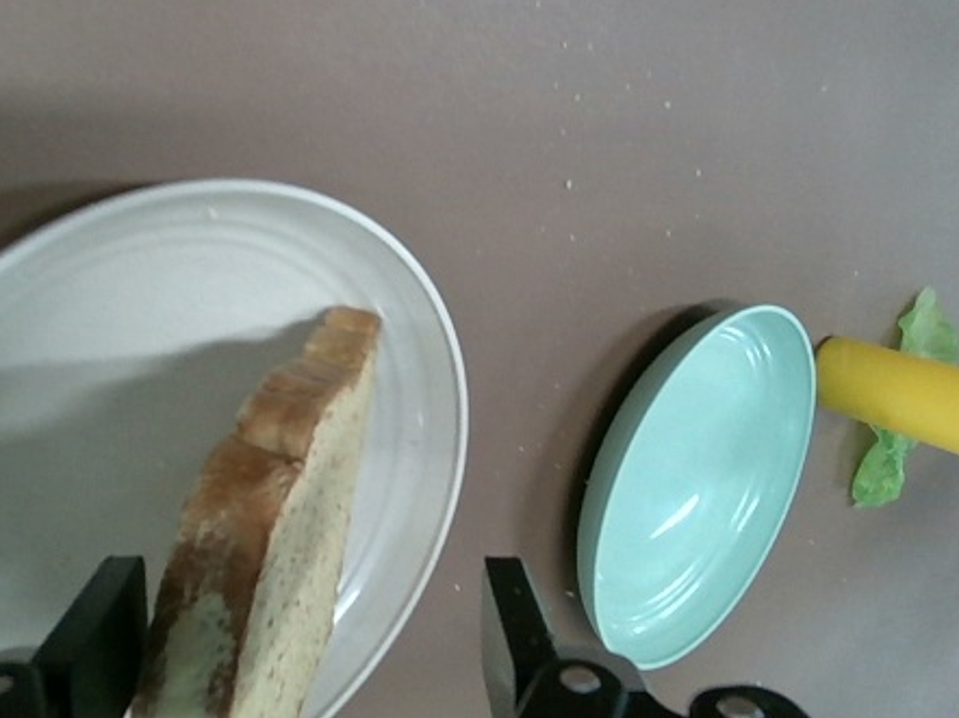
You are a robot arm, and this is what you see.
Robot hand: nearer to the blue plate located at 699,463 or to the bread slice located at 246,593?
The bread slice.
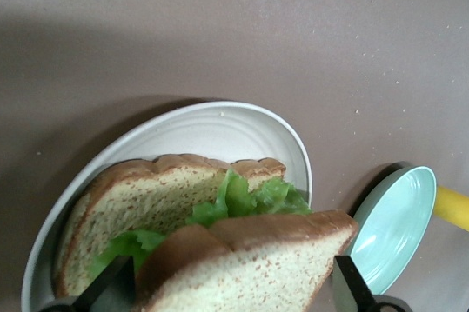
Robot hand: nearer to the bread slice located at 242,279 or to the blue plate located at 393,215?
The bread slice.
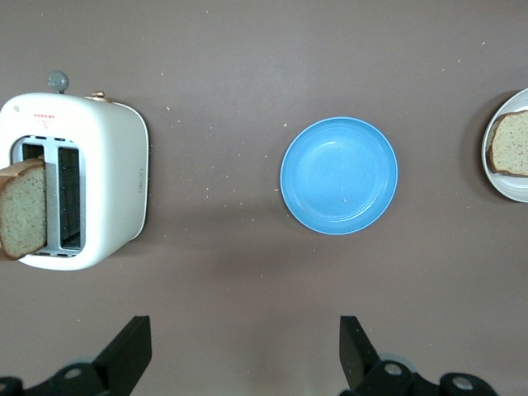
Robot hand: nearer to the blue plate located at 340,165 or to the toaster located at 91,139?
The toaster.
